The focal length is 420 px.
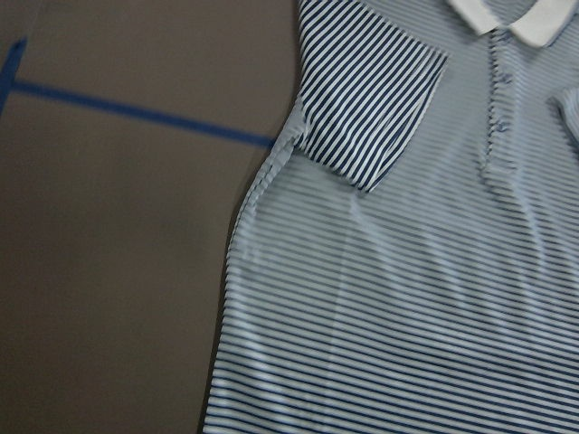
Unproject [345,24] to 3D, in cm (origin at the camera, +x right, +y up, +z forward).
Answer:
(5.0, 17.5, 37.9)

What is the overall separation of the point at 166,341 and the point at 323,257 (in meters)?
0.130

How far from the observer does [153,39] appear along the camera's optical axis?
0.336 metres

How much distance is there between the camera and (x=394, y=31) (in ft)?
1.266

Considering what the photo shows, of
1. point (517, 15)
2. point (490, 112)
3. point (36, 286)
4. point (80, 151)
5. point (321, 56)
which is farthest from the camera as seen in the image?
point (517, 15)

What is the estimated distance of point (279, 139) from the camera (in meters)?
0.335

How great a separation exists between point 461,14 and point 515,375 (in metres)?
0.339

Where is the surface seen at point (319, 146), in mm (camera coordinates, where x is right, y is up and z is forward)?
(24, 59, 341)

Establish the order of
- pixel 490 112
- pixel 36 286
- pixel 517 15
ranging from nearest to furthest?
1. pixel 36 286
2. pixel 490 112
3. pixel 517 15

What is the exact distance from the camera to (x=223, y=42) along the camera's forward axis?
350mm

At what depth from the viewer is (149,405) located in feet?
0.915

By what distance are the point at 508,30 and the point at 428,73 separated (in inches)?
4.57

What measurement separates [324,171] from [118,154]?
0.158m

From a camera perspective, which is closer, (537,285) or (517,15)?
(537,285)

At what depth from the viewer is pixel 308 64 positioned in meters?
0.357

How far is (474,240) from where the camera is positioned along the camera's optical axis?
36.0 cm

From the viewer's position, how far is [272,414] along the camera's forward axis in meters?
0.296

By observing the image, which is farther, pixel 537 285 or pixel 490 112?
pixel 490 112

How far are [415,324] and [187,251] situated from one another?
186mm

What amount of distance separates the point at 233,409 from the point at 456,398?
17.3 cm

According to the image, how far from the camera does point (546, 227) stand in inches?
14.96

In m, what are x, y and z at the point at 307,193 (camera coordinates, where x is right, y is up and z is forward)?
(0.014, 0.021, 0.335)

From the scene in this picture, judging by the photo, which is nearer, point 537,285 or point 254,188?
point 254,188
